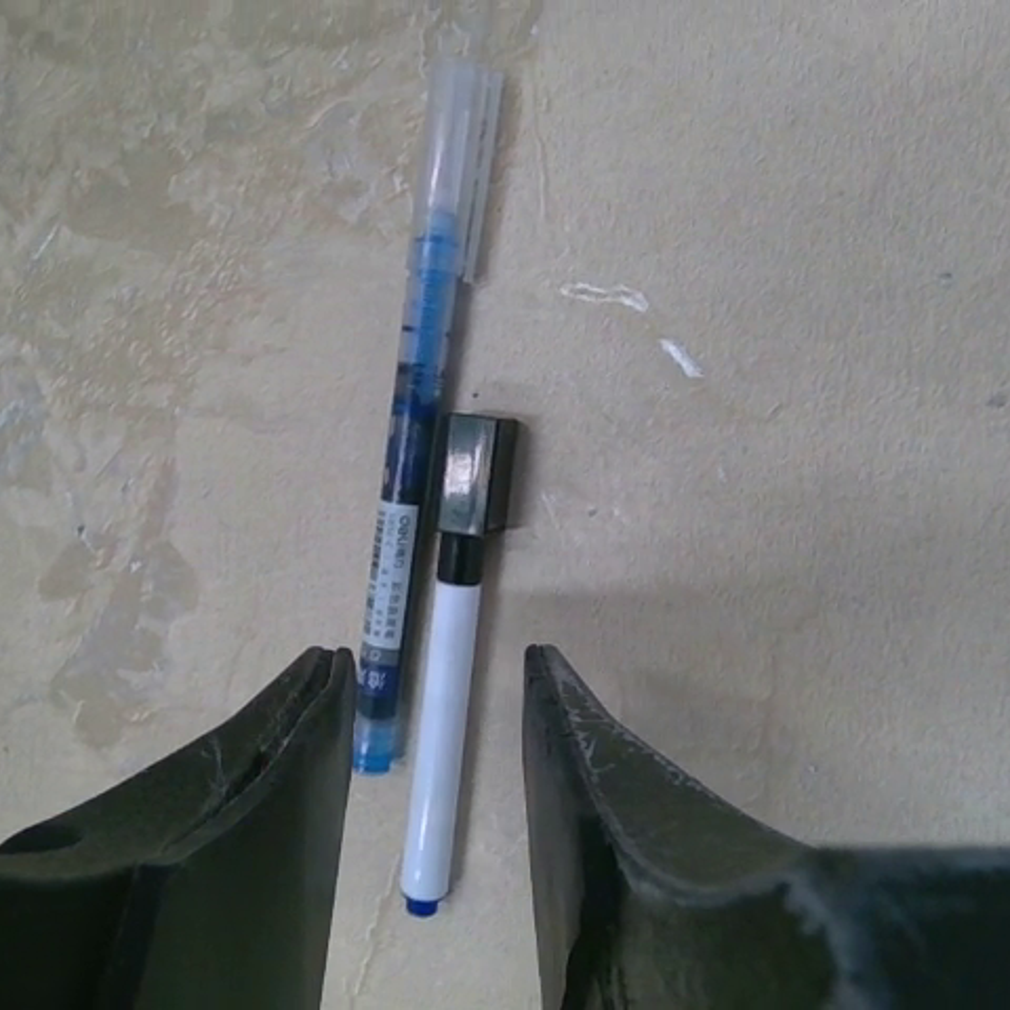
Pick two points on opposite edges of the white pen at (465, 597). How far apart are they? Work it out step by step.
True size ~ 10.1 cm
Endpoints: (434, 911), (483, 417)
Apparent size = sqrt((483 - 434)**2 + (911 - 417)**2) = 496 px
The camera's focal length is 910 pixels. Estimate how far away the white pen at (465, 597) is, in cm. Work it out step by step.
Depth = focal length * true size / apparent size = 910 * 10.1 / 496 = 18.5 cm
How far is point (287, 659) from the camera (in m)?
0.204
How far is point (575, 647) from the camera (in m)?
0.179
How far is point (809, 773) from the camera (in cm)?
16.5
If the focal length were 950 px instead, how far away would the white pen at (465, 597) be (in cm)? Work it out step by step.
Depth = focal length * true size / apparent size = 950 * 10.1 / 496 = 19.3 cm
